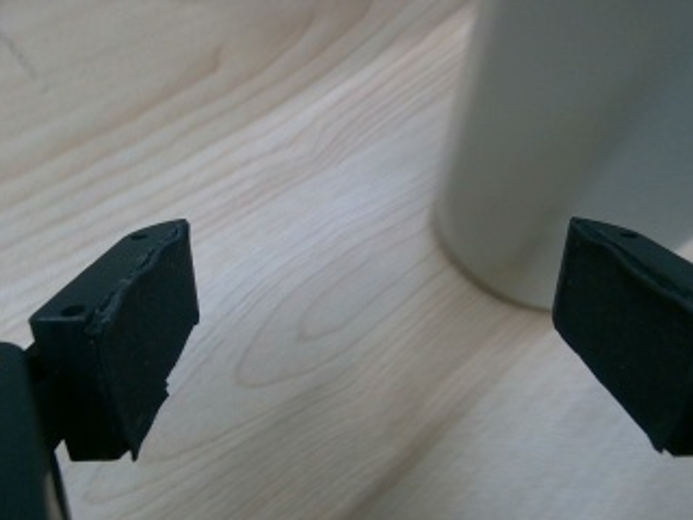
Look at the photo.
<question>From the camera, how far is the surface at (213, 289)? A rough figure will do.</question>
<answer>Estimated at 6 inches.</answer>
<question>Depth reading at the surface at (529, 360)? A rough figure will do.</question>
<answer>The camera is 6 inches from the surface at (529, 360).</answer>
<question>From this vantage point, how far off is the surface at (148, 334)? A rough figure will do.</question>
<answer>Approximately 3 inches.</answer>
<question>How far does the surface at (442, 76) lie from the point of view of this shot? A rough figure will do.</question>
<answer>About 8 inches from the camera.</answer>
